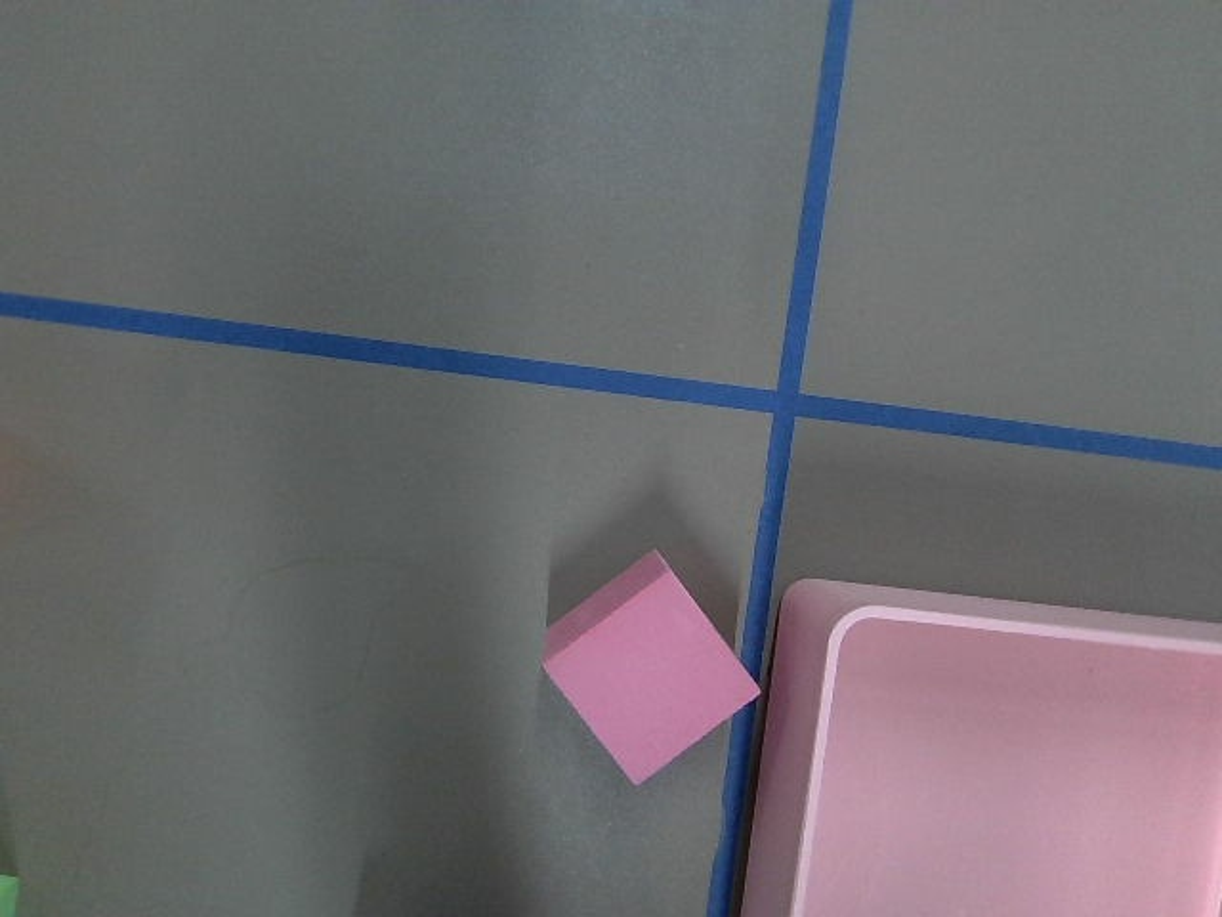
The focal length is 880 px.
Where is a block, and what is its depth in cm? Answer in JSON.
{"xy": [638, 660], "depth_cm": 33.4}
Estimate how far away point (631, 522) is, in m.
0.39
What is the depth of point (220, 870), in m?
0.39
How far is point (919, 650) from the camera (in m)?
0.40
